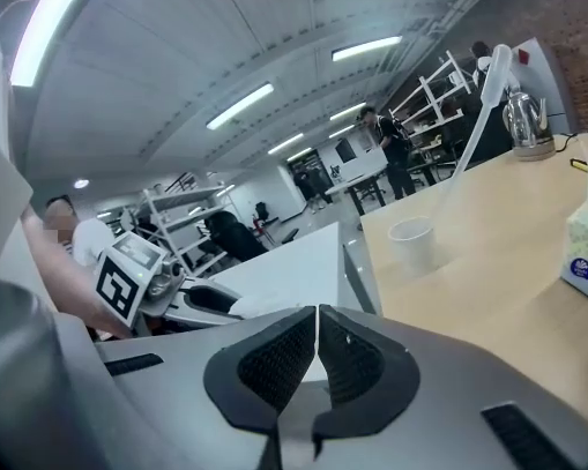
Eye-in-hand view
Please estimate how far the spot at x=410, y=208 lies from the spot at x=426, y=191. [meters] 0.144 m
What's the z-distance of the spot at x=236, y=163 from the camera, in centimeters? 501.6 cm
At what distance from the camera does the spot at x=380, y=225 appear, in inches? 18.3 in
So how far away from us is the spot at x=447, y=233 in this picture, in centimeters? 26.0 cm
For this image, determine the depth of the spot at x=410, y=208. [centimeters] 45.4 cm
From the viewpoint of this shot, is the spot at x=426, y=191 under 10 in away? Nope
